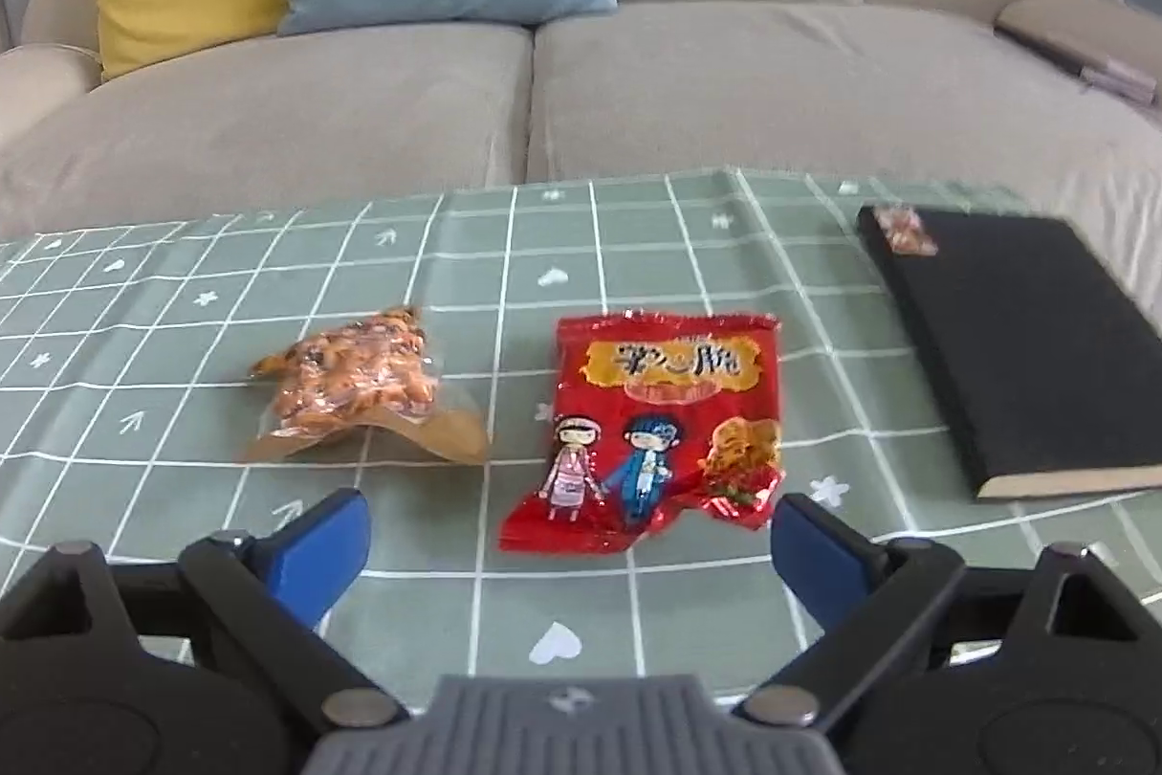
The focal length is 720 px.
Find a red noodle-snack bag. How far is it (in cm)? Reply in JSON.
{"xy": [666, 409], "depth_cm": 22.9}
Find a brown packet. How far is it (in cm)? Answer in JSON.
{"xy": [373, 370], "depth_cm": 25.7}
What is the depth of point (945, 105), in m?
0.52
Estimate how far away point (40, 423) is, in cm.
26.7
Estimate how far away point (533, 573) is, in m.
0.21
